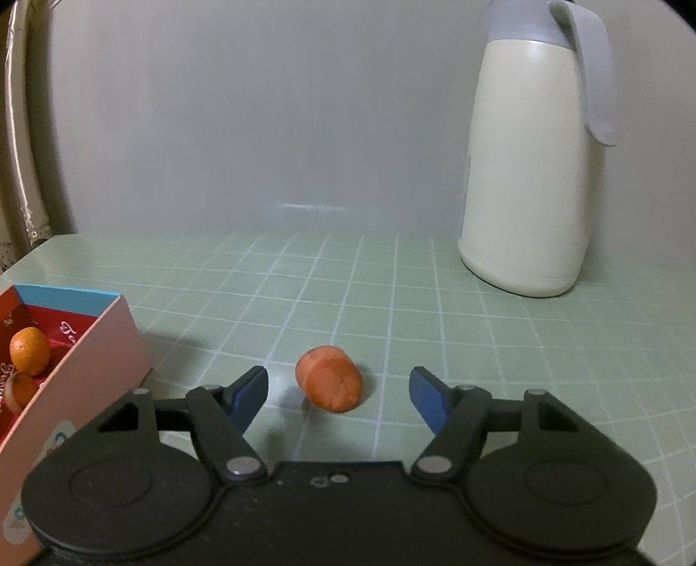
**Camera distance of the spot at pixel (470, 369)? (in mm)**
184

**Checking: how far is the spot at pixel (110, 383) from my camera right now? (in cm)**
14.6

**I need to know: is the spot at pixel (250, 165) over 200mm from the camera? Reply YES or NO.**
YES

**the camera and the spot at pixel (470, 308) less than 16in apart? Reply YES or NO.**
YES

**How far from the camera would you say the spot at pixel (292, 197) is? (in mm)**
385

